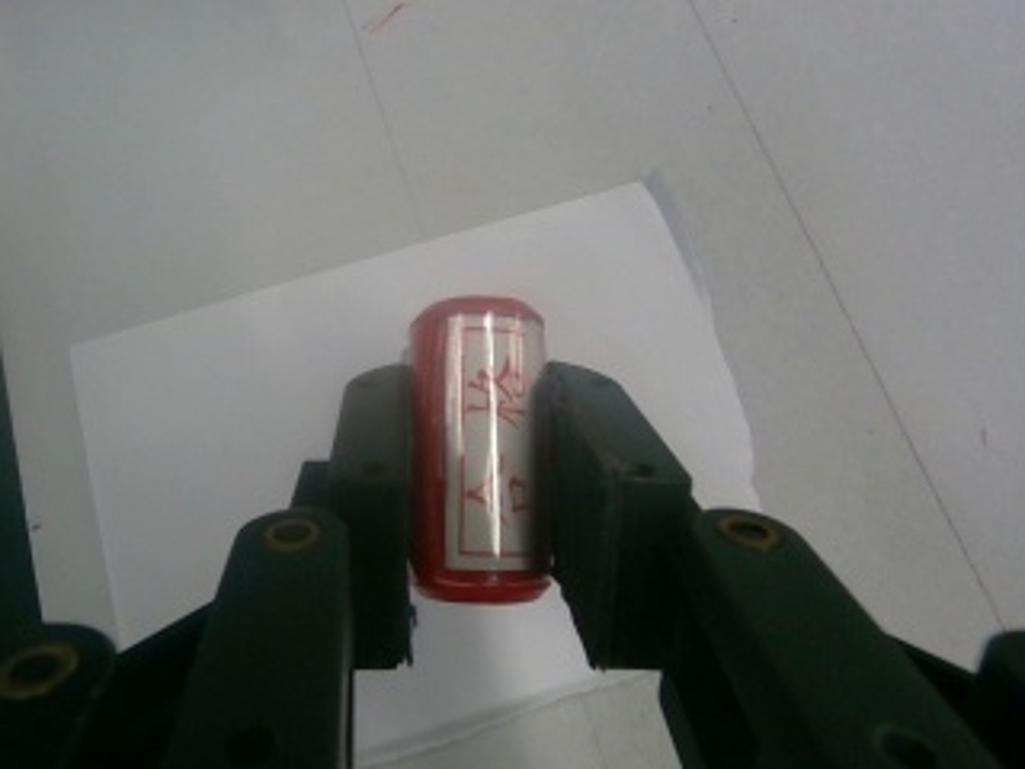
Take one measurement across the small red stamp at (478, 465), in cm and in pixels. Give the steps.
Real span ≈ 4.2 cm
Opposite edges: (478, 296), (478, 600)
Apparent span = 600 - 296 = 304 px
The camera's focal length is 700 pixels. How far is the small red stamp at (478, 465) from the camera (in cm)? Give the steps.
Distance from the camera = focal length * real span / apparent span = 700 * 4.2 / 304 = 9.7 cm
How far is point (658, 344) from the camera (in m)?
0.165
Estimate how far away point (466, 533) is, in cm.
9.3
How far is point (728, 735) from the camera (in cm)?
6.2
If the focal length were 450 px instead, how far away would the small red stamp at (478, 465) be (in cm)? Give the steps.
Distance from the camera = focal length * real span / apparent span = 450 * 4.2 / 304 = 6.2 cm
